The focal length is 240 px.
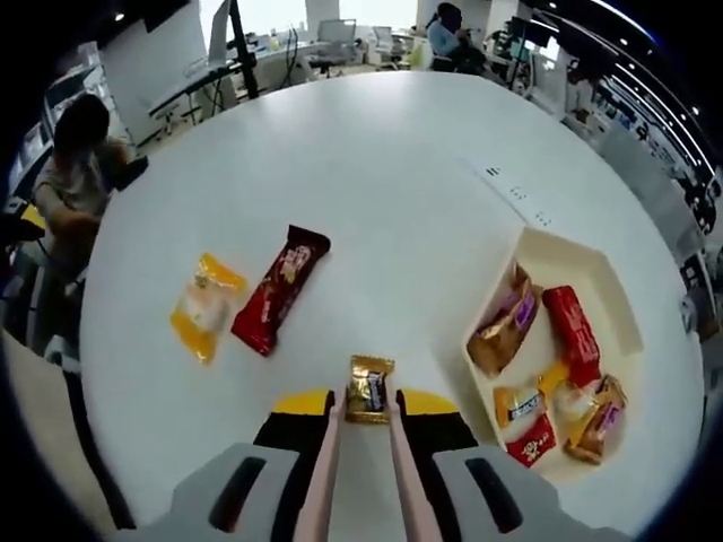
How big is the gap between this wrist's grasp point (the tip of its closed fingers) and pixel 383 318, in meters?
0.042

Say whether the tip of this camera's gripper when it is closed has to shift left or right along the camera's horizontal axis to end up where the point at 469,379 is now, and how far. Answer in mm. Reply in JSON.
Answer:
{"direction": "right", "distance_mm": 58}

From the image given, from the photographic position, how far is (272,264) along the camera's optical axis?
0.551ft

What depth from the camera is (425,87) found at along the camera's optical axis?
1.332 feet

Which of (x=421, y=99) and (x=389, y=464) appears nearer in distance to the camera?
(x=389, y=464)

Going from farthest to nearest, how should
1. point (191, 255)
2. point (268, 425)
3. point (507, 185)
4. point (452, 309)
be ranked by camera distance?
point (507, 185) > point (191, 255) > point (452, 309) > point (268, 425)

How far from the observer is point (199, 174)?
249 millimetres

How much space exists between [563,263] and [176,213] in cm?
41.7

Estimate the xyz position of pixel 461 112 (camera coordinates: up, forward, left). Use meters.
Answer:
(0.307, 0.336, -0.176)

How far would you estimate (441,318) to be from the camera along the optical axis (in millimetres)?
160

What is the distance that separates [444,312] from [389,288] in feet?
0.142

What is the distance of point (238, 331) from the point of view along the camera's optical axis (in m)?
0.147

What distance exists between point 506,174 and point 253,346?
32.6 cm

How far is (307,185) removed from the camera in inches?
8.78

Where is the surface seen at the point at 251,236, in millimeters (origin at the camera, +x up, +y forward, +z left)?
(37, 193, 102)

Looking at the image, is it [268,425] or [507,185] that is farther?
[507,185]

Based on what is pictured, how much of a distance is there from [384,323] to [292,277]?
7.1cm

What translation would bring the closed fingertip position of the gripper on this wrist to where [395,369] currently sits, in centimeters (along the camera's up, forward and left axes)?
(-0.3, 1.6, -0.8)

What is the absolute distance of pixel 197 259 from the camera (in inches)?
7.20

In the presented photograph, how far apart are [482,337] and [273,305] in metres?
0.134

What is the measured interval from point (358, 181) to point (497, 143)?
24.4cm

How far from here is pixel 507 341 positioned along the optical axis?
0.126 m

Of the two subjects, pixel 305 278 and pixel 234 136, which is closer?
pixel 305 278

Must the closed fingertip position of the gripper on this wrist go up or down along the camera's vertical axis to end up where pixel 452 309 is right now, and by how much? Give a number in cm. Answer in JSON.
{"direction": "up", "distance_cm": 3.3}

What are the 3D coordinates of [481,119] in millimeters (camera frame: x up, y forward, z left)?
(294, 329, -213)

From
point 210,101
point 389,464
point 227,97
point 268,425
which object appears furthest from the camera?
point 227,97

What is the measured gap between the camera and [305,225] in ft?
0.649
